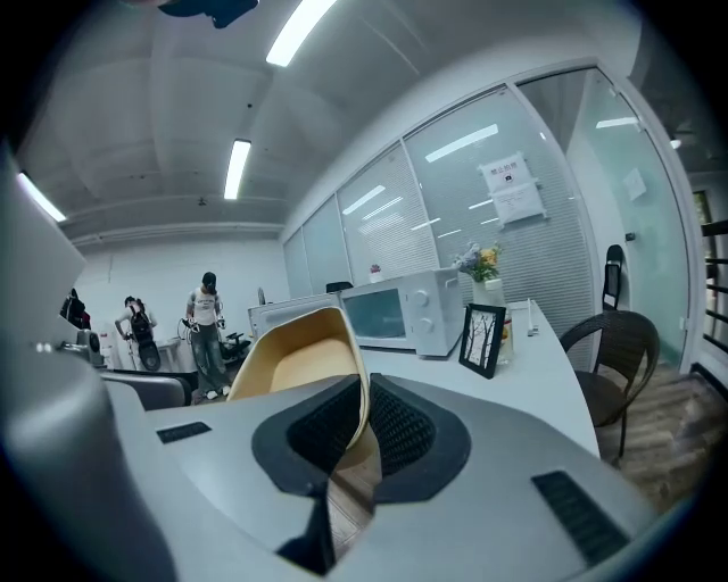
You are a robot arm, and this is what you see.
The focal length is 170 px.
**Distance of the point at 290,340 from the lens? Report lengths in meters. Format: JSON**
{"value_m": 0.20}

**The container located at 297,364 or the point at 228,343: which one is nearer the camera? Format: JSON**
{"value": "container located at 297,364"}

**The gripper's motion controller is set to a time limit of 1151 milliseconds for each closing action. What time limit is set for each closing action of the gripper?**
The time limit for each closing action is 1151 milliseconds.

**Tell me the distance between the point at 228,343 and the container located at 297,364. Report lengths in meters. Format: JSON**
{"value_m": 3.59}

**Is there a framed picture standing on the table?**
Yes, a framed picture is standing on the table.

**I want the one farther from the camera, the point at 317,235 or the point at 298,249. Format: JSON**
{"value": "point at 298,249"}

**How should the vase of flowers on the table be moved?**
Keep it upright and grip gently.

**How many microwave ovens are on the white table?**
There is one microwave oven on the white table.

